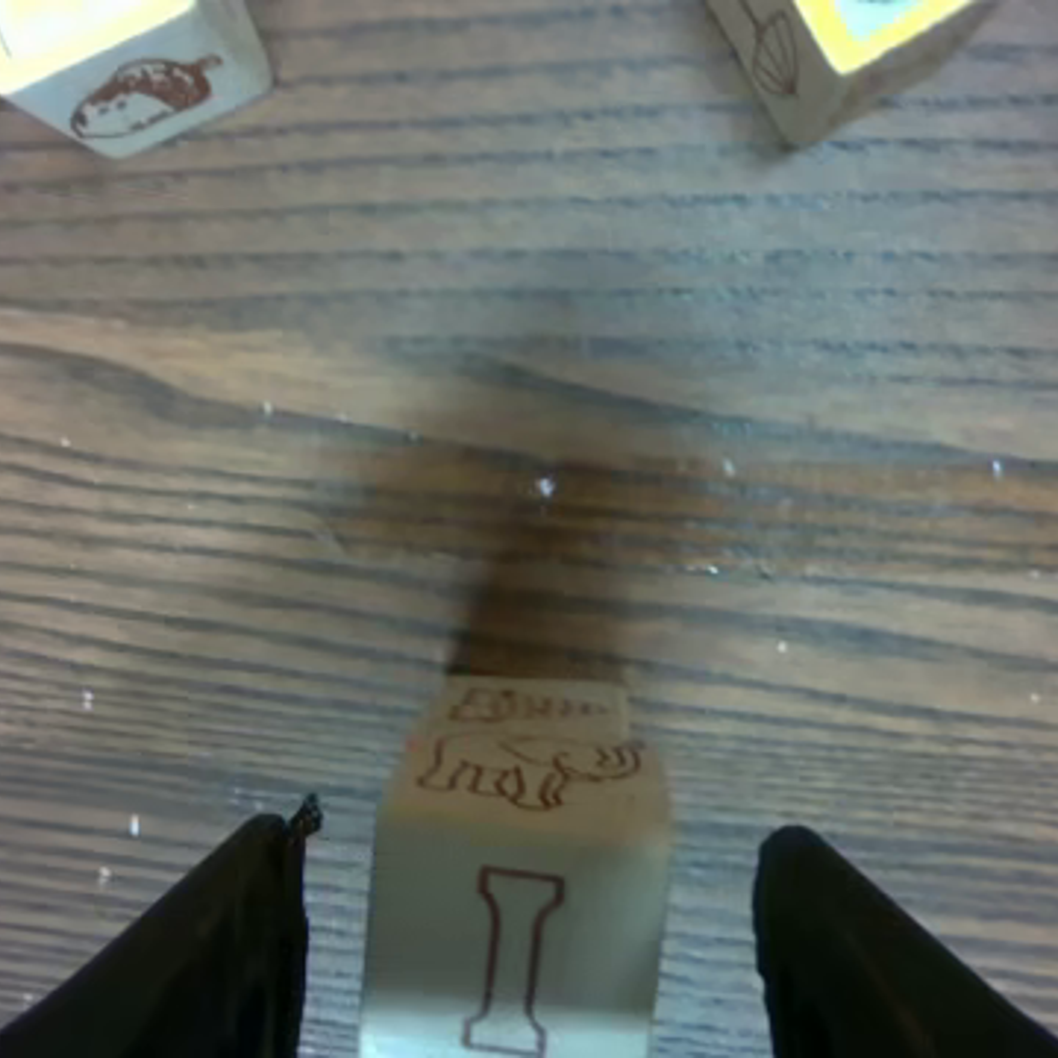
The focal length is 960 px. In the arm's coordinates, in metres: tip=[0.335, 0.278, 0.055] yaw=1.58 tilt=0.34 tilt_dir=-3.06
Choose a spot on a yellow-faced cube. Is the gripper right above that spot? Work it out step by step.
Yellow-faced cube: pixel (836, 54)
Where the gripper would land: (553, 875)
Error right in the image ≈ 0.034 m
Error up in the image ≈ 0.091 m
Image right, in the arm's axes = (cos(yaw), sin(yaw)) = (cos(1.58), sin(1.58)) = (-0.009, 1.000)
Image up, in the arm's axes = (-sin(yaw), cos(yaw)) = (-1.000, -0.009)
Move = error right * image right + error up * image up = 0.034 * (-0.009, 1.000) + 0.091 * (-1.000, -0.009) = (-0.091, 0.033) m
Goal = tip + move = (0.335, 0.278) + (-0.091, 0.033) = (0.244, 0.311) m
Length of the move = sqrt((-0.091)^2 + 0.033^2) = 0.097 m
Lined up (within 0.02 m)? 0.097 >= 0.02, so no
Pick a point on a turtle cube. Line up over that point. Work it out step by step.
Turtle cube: pixel (521, 827)
Where the gripper would land: (553, 875)
Error right in the image ≈ -0.003 m
Error up in the image ≈ 0.005 m
Image right, in the arm's axes = (cos(yaw), sin(yaw)) = (cos(1.58), sin(1.58)) = (-0.009, 1.000)
Image up, in the arm's axes = (-sin(yaw), cos(yaw)) = (-1.000, -0.009)
Move = error right * image right + error up * image up = -0.003 * (-0.009, 1.000) + 0.005 * (-1.000, -0.009) = (-0.005, -0.003) m
Goal = tip + move = (0.335, 0.278) + (-0.005, -0.003) = (0.330, 0.275) m
Length of the move = sqrt((-0.005)^2 + (-0.003)^2) = 0.006 m
Lined up before moving (within 0.02 m)? 0.006 < 0.02, so yes
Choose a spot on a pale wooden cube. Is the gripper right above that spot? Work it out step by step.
Pale wooden cube: pixel (124, 72)
Where the gripper would land: (553, 875)
Error right in the image ≈ -0.060 m
Error up in the image ≈ 0.093 m
Image right, in the arm's axes = (cos(yaw), sin(yaw)) = (cos(1.58), sin(1.58)) = (-0.009, 1.000)
Image up, in the arm's axes = (-sin(yaw), cos(yaw)) = (-1.000, -0.009)
Move = error right * image right + error up * image up = -0.060 * (-0.009, 1.000) + 0.093 * (-1.000, -0.009) = (-0.092, -0.061) m
Goal = tip + move = (0.335, 0.278) + (-0.092, -0.061) = (0.243, 0.217) m
Length of the move = sqrt((-0.092)^2 + (-0.061)^2) = 0.110 m
Lined up (within 0.02 m)? 0.110 >= 0.02, so no
